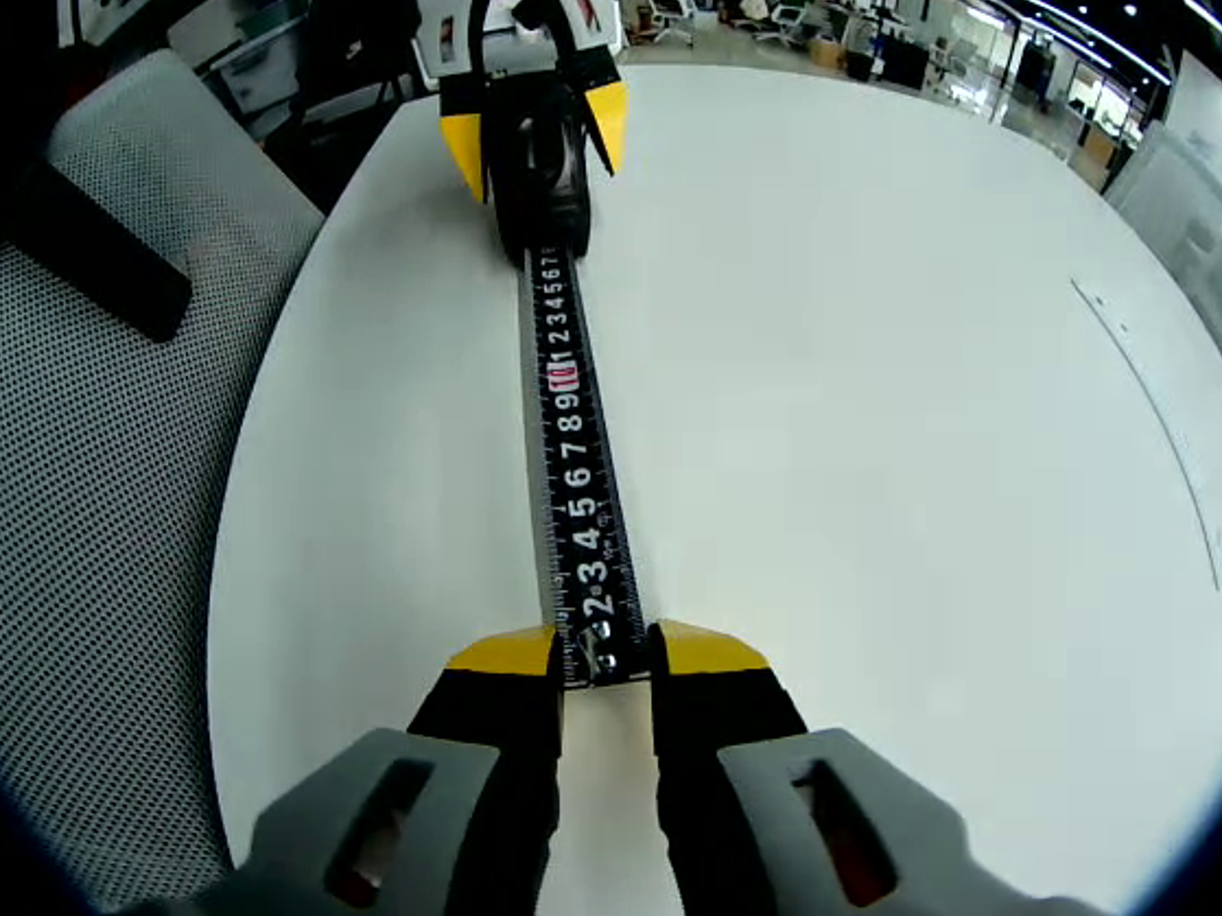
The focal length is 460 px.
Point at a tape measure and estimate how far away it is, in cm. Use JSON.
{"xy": [593, 600], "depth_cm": 11.7}
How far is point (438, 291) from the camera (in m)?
0.218
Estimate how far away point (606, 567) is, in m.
0.123
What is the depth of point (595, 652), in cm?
10.8
